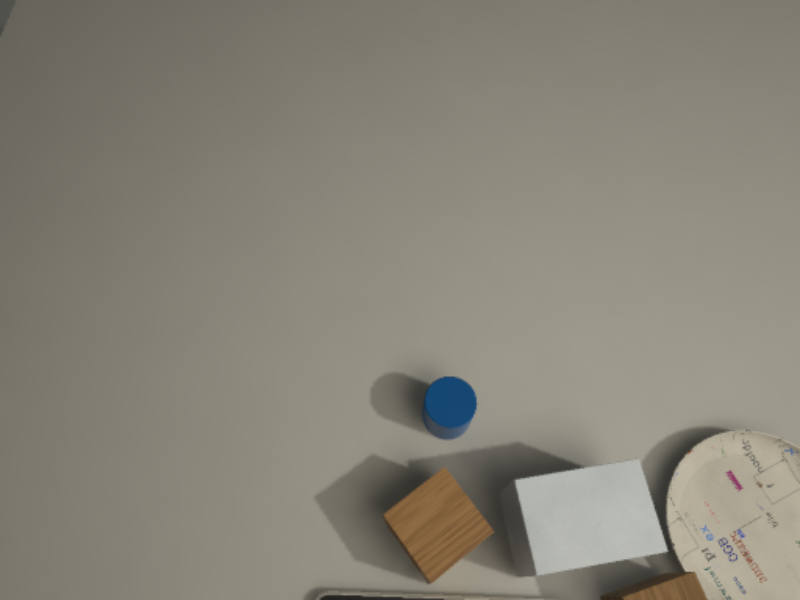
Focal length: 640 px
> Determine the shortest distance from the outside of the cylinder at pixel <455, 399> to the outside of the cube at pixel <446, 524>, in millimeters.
25 millimeters
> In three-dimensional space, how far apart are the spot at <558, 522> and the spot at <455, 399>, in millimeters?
92 millimeters
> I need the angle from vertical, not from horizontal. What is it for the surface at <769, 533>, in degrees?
90 degrees
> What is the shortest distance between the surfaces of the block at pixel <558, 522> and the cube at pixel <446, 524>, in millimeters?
14 millimeters
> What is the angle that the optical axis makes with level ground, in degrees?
66 degrees
